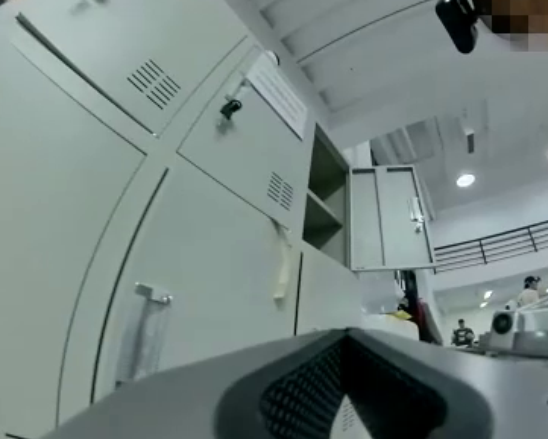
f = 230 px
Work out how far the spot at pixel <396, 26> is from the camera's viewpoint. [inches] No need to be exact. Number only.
41
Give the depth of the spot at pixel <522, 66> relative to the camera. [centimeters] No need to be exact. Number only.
76
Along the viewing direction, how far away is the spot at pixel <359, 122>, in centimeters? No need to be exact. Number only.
149
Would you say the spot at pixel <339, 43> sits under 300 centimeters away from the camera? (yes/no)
yes
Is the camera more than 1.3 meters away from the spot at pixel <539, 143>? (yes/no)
yes
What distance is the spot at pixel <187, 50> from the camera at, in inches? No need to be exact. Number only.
14
